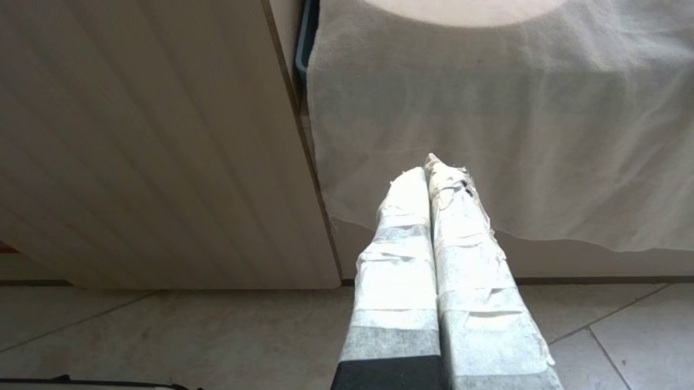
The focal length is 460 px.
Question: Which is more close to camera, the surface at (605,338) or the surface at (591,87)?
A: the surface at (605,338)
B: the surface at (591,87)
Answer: B

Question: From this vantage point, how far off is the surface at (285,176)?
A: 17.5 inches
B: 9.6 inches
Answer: A

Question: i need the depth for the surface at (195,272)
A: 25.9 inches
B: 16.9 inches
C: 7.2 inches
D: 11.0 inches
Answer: A

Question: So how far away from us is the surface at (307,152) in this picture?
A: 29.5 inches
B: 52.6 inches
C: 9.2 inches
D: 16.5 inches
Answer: D

